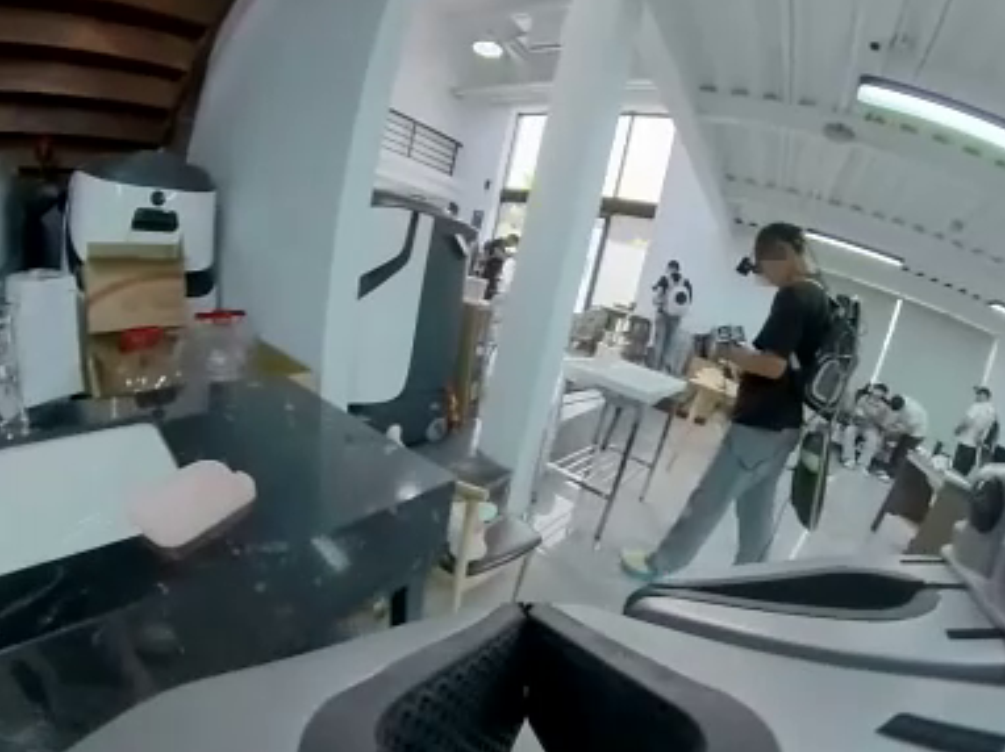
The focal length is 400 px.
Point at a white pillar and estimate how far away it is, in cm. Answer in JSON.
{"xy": [561, 245], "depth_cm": 156.4}
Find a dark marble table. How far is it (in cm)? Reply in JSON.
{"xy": [298, 471], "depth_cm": 46.5}
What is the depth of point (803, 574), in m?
0.112
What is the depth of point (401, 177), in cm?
663.2
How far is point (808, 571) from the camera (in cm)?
11.2
